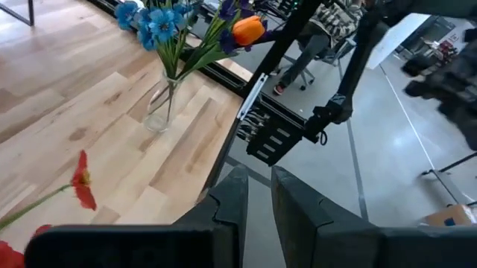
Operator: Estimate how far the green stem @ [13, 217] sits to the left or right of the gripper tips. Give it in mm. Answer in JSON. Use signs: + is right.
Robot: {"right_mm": -307}
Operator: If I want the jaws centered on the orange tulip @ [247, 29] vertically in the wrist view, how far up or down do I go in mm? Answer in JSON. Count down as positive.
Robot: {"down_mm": -82}
